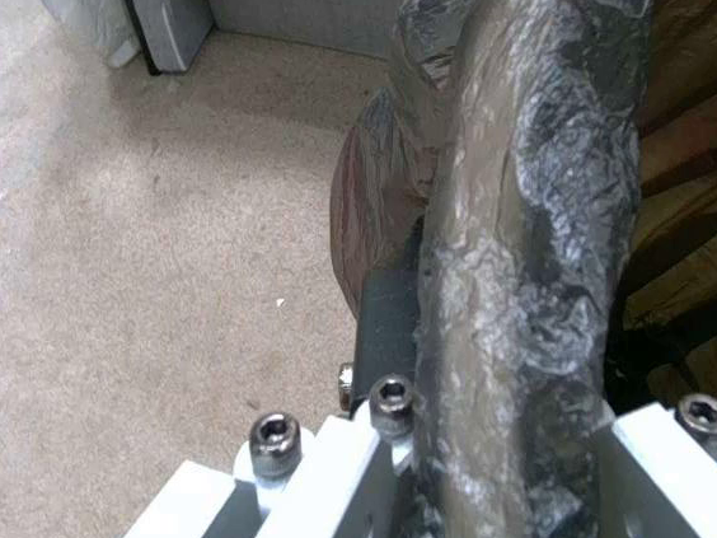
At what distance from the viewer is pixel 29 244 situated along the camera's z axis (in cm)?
76.9

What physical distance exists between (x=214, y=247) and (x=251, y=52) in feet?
0.952

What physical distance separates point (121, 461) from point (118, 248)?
0.217 metres

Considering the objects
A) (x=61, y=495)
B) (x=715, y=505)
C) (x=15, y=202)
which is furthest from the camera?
(x=15, y=202)

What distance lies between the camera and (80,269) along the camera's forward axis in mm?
742

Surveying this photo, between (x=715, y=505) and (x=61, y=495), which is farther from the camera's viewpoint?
(x=61, y=495)

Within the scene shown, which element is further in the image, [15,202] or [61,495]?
[15,202]

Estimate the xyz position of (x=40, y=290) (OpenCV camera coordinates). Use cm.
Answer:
(-36.3, 1.7, 72.9)

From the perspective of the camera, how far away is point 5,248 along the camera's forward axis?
77.0cm

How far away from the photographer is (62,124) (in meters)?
0.884

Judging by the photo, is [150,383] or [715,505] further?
[150,383]

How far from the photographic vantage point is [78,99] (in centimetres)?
90.8

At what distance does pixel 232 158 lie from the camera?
2.663ft

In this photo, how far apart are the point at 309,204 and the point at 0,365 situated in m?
0.354

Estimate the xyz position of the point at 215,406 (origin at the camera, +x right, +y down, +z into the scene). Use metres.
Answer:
(-0.141, 0.101, 0.632)

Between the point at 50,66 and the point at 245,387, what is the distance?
0.577 m

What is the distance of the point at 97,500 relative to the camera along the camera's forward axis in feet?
1.948

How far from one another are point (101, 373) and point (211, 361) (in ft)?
0.378

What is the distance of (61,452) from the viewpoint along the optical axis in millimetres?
623

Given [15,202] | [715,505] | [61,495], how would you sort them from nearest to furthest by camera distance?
[715,505] → [61,495] → [15,202]

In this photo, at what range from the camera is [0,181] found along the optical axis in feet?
2.736

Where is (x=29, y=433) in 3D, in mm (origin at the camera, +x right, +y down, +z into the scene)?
(-322, 120, 636)

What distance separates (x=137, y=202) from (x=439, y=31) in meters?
0.714
